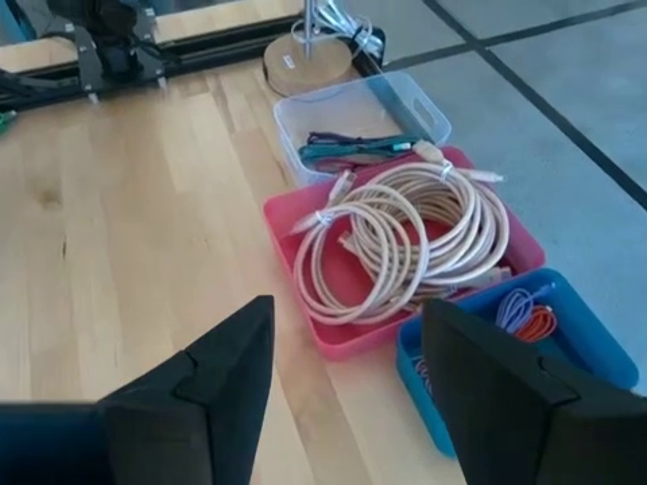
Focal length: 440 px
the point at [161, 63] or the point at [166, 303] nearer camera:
point at [166, 303]
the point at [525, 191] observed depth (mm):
1706
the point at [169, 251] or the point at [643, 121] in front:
point at [169, 251]
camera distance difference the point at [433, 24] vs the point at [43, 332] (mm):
1879
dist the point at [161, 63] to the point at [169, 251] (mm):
344
